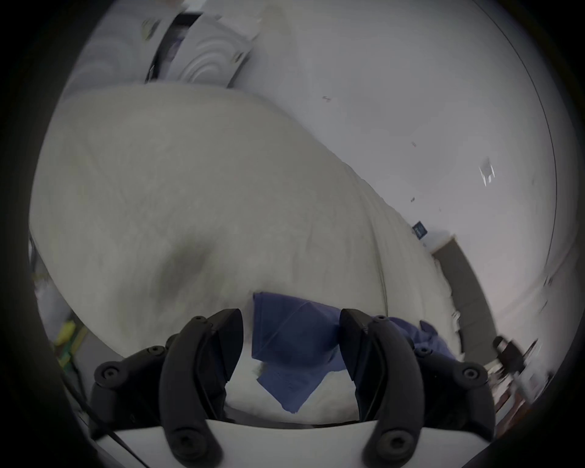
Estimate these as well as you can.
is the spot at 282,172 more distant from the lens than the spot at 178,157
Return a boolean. True
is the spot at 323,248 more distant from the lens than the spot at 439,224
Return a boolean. False
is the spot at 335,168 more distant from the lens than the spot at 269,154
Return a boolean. True
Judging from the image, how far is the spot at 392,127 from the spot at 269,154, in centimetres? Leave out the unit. 105.1
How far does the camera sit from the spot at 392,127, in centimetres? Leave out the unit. 88.9
